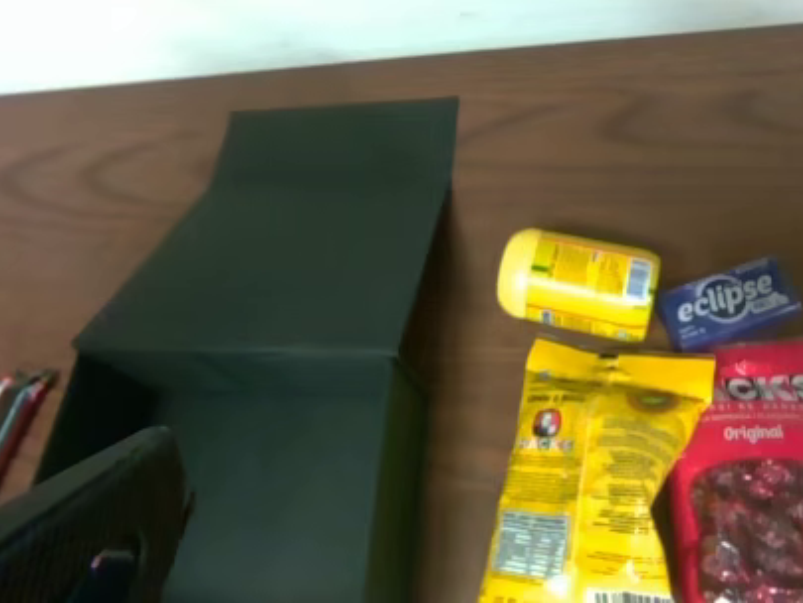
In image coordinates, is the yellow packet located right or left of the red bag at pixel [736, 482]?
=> Left
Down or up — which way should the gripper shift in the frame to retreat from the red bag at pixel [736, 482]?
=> Up
